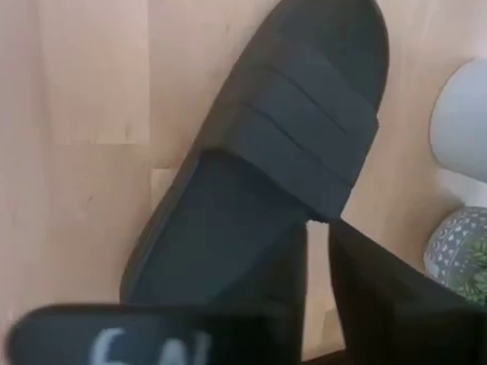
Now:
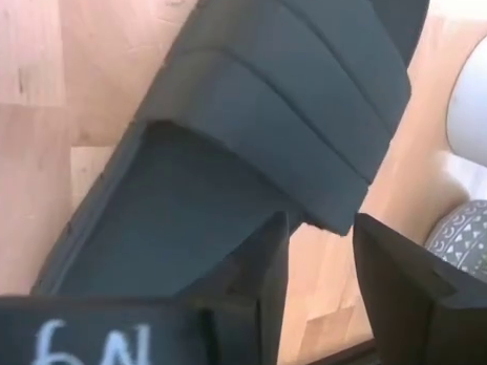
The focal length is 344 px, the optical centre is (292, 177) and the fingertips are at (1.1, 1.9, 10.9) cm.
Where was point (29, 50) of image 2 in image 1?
[131, 110]
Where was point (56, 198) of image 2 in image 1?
[141, 205]
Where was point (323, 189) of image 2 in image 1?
[319, 190]
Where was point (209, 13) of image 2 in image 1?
[238, 82]
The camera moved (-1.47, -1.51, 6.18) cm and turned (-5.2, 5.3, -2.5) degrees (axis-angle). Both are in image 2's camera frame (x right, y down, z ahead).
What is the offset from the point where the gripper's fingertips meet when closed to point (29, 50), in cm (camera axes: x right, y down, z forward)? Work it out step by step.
Same point in image 1: (131, 110)
Lens distortion: small
Without the rotation = (131, 110) rotated by (5.2, -5.3, 2.5) degrees = (90, 64)
Disparity in x = 90 − 29 = 61 px
Pixels from centre = 90 − 292 = -202 px
Depth = (focal length × move right − pixels from centre × move ahead) ÷ disparity = (344 × (-1.47) − (-202) × 6.18) ÷ 61 = (-505.68 − (-1248.36)) ÷ 61 = 742.68 ÷ 61 = 12.2 cm
Right of the camera = (x − centre x) × depth ÷ focal length = (29 − 292) × 12.2 ÷ 344 = -9.3 cm
Down from the camera = (y − centre y) × depth ÷ focal length = (50 − 177) × 12.2 ÷ 344 = -4.5 cm
Offset = (right, down, depth) − fingertips = (-9.3, -4.5, 12.2) − (1.1, 1.9, 10.9) = (-10.4, -6.4, 1.3) cm
If I closed now, would that point be between the fingertips? no
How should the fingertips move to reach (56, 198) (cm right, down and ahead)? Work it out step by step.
Same point in image 1: (141, 205)
Lens distortion: small
Without the rotation = (141, 205) rotated by (5.2, -5.3, 2.5) degrees = (101, 167)
Disparity in x = 101 − 56 = 45 px
Pixels from centre = 101 − 292 = -191 px
Depth = (focal length × move right − pixels from centre × move ahead) ÷ disparity = (344 × (-1.47) − (-191) × 6.18) ÷ 45 = (-505.68 − (-1180.38)) ÷ 45 = 674.7 ÷ 45 = 15.0 cm
Right of the camera = (x − centre x) × depth ÷ focal length = (56 − 292) × 15.0 ÷ 344 = -10.3 cm
Down from the camera = (y − centre y) × depth ÷ focal length = (198 − 177) × 15.0 ÷ 344 = 0.9 cm
Offset = (right, down, depth) − fingertips = (-10.3, 0.9, 15.0) − (1.1, 1.9, 10.9) = (-11.4, -1.0, 4.1) cm
If I closed now, would that point be between the fingertips? no
